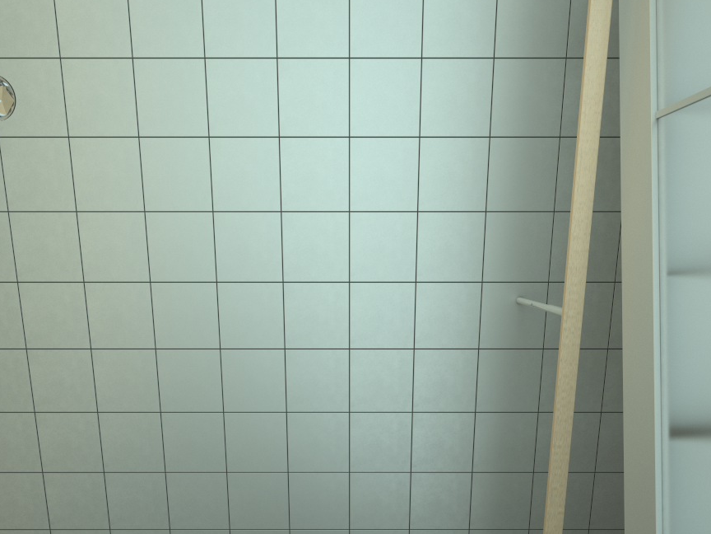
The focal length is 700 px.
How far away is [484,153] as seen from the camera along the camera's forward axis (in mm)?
3505

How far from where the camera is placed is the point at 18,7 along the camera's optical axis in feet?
11.4

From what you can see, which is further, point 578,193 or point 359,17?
point 359,17

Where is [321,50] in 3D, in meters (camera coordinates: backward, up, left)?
(-3.49, 0.92, 0.15)

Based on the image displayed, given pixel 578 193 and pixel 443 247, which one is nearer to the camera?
pixel 578 193

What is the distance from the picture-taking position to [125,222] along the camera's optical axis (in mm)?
3498

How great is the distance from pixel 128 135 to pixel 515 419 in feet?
7.53

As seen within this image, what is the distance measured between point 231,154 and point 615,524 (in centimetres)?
270

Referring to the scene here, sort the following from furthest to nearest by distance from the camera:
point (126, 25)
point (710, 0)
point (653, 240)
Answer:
point (126, 25) → point (653, 240) → point (710, 0)

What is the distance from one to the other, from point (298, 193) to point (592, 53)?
1412 mm

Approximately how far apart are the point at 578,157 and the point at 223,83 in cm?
167

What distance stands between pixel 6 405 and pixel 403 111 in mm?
2417

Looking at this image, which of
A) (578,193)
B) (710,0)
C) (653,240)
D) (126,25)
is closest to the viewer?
(710,0)

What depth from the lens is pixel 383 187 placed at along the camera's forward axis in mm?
3503

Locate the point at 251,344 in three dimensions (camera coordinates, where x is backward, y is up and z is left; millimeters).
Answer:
(-3512, -380, 519)

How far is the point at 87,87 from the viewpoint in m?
3.49

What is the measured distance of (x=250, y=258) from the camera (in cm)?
350

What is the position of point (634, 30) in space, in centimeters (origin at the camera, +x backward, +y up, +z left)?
(-258, 74, -91)

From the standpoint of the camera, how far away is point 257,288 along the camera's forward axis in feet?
11.5

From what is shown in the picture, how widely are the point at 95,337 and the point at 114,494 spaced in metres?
0.82

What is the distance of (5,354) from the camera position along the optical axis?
3.50 meters

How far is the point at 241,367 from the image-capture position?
3513 mm
